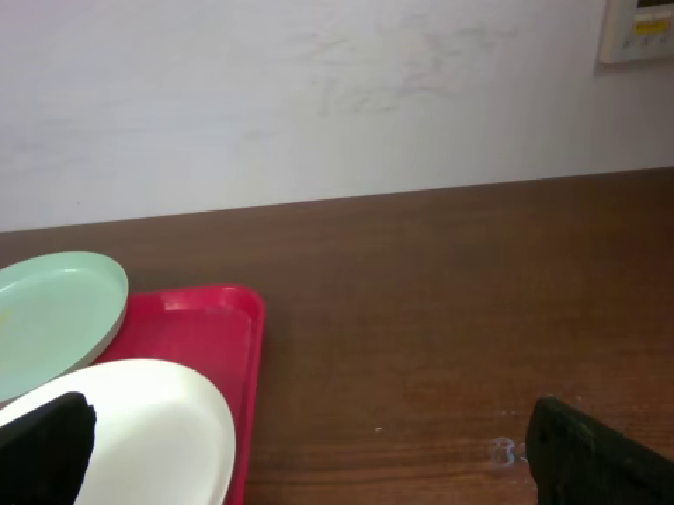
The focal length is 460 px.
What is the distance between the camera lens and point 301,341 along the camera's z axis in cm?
37.4

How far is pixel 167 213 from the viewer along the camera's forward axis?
63.0 centimetres

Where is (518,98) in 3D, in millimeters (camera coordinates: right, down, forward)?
(225, -191, 579)

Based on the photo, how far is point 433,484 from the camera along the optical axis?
0.260 m

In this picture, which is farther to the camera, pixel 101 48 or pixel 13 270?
pixel 101 48

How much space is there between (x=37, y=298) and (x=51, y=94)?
0.909 feet

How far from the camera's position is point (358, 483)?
263 mm

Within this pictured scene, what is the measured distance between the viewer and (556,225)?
0.511 metres

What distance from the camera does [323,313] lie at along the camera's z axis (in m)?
0.405

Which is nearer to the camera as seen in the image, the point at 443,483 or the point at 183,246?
the point at 443,483

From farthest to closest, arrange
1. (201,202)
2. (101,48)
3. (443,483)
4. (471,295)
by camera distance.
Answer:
1. (201,202)
2. (101,48)
3. (471,295)
4. (443,483)

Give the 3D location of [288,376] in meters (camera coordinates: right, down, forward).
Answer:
(-0.037, 0.093, 0.340)

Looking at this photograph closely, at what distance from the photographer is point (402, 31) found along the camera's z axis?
0.534m

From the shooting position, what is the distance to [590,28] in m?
0.543

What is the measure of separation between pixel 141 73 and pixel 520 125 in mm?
479

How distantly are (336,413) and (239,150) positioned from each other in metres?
0.394

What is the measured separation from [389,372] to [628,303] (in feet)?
0.693
